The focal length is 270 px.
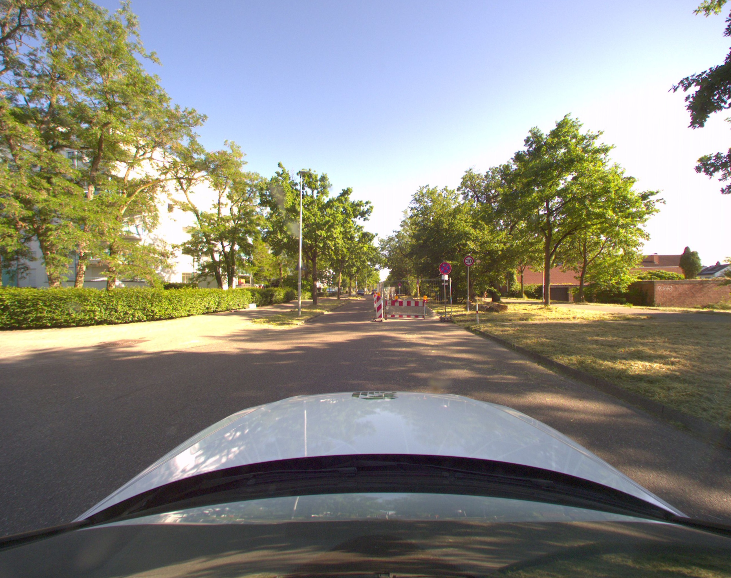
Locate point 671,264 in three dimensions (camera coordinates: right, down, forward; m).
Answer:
(59.74, -4.53, 54.40)

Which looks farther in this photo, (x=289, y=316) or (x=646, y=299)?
(x=646, y=299)

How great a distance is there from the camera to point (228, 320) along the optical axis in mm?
13896

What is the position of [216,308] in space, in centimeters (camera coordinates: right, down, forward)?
(-959, 132, 1702)

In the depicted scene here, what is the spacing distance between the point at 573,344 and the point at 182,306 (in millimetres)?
16295

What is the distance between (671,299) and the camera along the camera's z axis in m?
21.9

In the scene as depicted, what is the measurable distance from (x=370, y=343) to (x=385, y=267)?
4830 cm

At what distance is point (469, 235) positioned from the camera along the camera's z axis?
19.8 metres

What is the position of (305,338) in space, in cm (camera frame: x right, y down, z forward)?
(-221, 169, 919)

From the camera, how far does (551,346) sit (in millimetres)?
6409

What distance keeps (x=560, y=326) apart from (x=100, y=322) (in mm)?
18636

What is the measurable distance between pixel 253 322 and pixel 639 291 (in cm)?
3025

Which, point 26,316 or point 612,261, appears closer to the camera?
point 26,316

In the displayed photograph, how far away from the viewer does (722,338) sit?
6.91 m

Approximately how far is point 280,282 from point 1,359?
30873 mm

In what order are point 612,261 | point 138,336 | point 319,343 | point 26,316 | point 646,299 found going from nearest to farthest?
point 319,343 → point 138,336 → point 26,316 → point 646,299 → point 612,261

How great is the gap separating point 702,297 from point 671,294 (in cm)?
232

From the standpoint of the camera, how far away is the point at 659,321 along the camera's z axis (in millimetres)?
11511

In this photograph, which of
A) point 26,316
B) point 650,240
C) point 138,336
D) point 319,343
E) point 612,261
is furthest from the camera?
point 612,261

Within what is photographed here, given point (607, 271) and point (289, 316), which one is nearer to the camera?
point (289, 316)

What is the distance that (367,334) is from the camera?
939cm

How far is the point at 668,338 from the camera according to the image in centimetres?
695

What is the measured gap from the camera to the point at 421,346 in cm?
733
